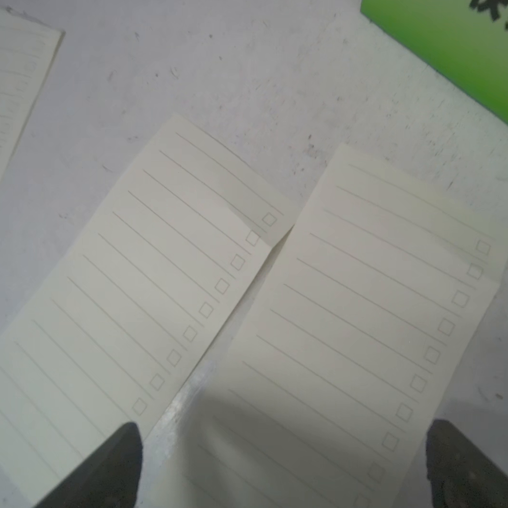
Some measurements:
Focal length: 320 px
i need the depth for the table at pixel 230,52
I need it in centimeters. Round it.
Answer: Around 14cm.
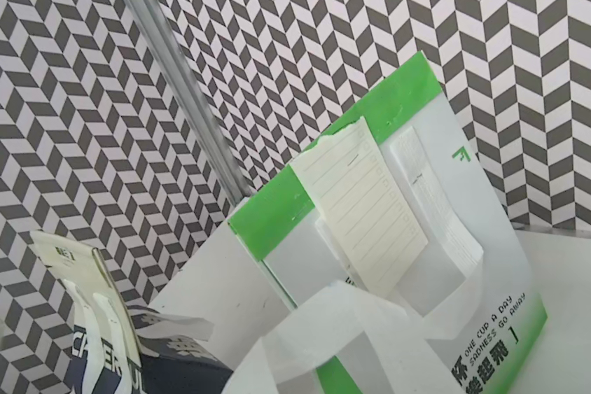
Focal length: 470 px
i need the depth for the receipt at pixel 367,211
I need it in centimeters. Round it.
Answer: Around 34cm.
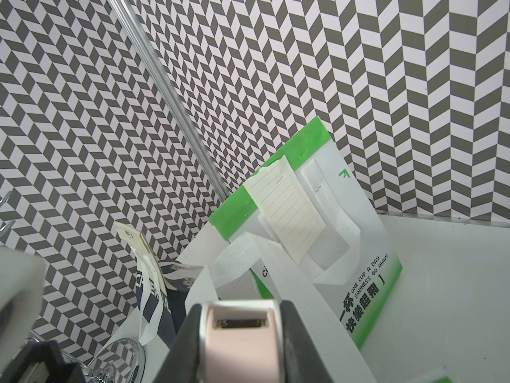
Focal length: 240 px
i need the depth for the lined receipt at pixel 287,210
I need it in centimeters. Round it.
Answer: Around 30cm.
